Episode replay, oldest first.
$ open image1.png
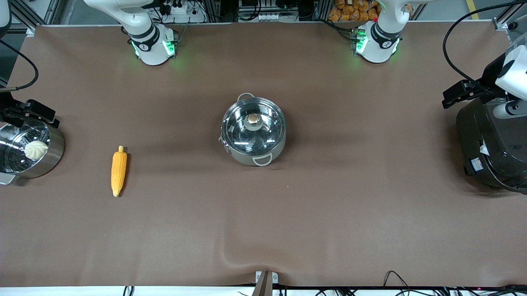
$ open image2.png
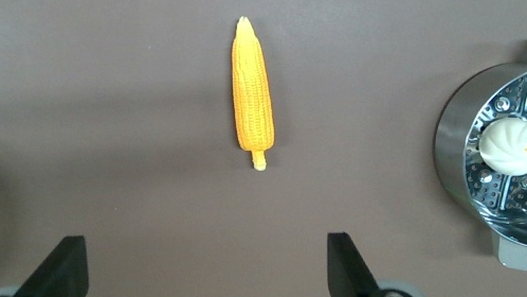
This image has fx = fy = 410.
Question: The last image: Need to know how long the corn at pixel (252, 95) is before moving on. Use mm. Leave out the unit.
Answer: 210

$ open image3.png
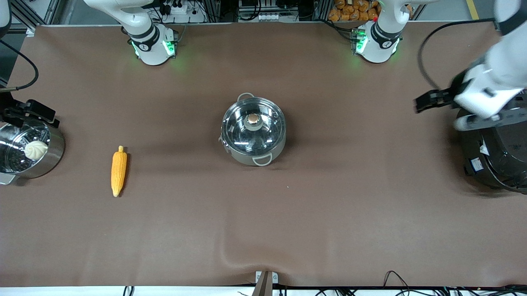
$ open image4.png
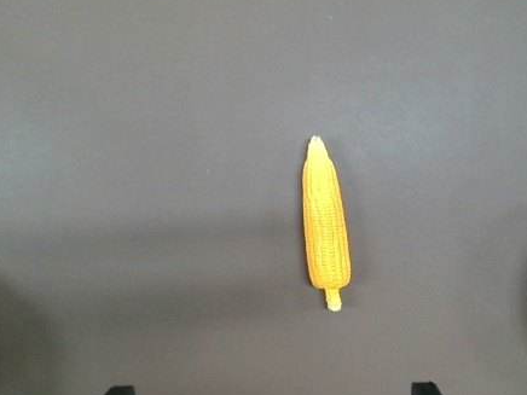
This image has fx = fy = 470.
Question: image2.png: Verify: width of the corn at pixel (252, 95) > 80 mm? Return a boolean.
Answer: False

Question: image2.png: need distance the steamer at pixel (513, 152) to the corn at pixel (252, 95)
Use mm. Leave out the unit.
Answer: 355

